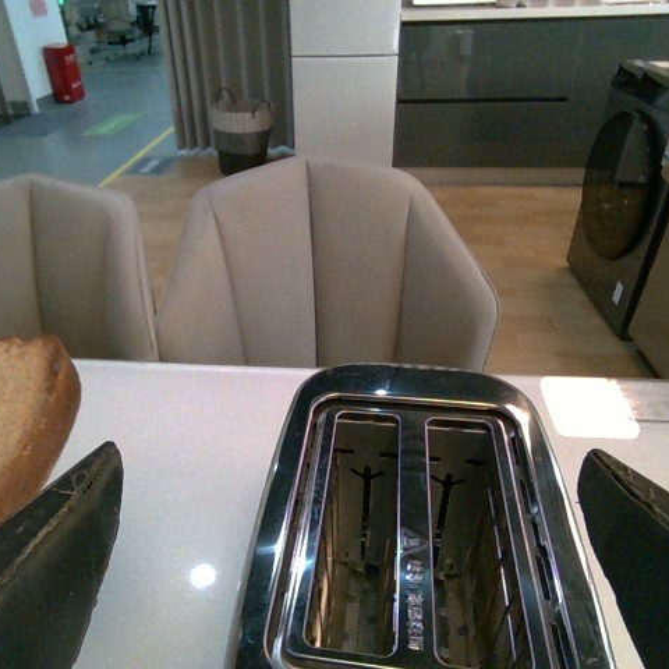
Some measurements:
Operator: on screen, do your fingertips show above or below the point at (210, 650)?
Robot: Above
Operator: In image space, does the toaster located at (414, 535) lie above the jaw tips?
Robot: No
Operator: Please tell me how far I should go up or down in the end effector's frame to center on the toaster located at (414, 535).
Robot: Down: 5.6 in
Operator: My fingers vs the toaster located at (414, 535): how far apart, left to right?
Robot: Right: 1.7 in
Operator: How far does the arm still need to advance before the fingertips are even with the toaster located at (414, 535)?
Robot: 4.1 in
